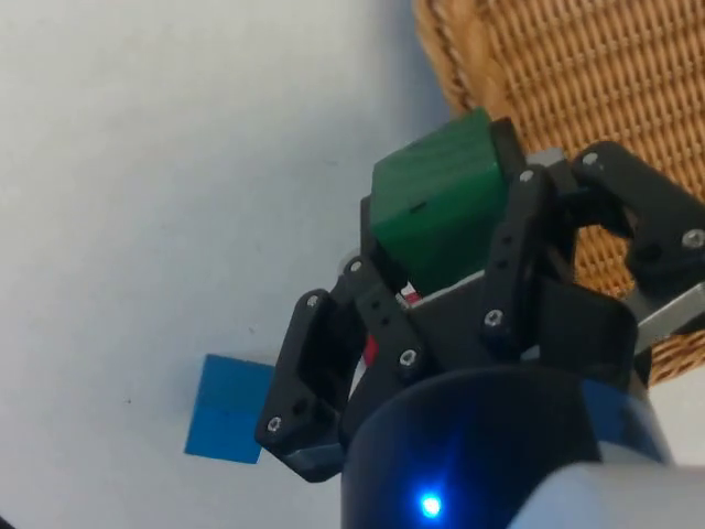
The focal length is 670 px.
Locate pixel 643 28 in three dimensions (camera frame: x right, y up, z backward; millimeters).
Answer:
(142, 122, -333)

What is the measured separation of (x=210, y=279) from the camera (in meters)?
0.430

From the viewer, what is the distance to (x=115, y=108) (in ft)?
1.188

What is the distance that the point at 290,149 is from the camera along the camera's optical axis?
379mm

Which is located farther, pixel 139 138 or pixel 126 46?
pixel 139 138

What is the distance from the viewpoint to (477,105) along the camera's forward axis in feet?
0.989

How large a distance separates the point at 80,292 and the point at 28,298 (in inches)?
1.36

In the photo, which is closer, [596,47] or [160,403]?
[596,47]

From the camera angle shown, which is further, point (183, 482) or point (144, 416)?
point (183, 482)

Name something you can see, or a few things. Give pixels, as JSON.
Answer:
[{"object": "green block", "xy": [441, 198]}]

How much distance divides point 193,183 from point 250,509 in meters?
0.313

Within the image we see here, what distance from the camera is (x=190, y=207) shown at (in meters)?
0.399

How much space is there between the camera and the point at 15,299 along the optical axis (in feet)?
1.425

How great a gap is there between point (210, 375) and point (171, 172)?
5.62 inches

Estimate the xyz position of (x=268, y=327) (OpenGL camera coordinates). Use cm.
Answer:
(-5.9, -3.5, -45.6)

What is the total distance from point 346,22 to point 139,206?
161 millimetres

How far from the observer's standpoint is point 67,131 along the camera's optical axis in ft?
1.211

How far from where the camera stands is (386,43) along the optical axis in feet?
1.135
